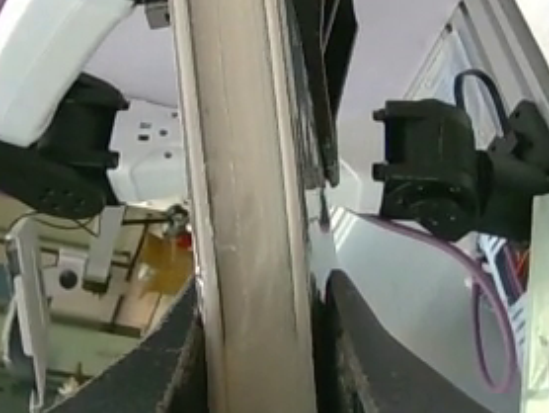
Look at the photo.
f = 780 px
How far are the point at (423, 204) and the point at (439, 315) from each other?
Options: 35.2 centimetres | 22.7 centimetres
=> 22.7 centimetres
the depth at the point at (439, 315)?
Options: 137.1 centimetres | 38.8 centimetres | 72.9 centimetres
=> 72.9 centimetres
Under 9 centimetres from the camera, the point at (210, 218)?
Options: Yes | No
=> No
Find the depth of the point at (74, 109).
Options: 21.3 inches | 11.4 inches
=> 21.3 inches
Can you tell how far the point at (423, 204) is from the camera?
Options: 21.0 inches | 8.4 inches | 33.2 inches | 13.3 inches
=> 21.0 inches
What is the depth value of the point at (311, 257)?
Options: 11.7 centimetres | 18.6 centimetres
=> 11.7 centimetres
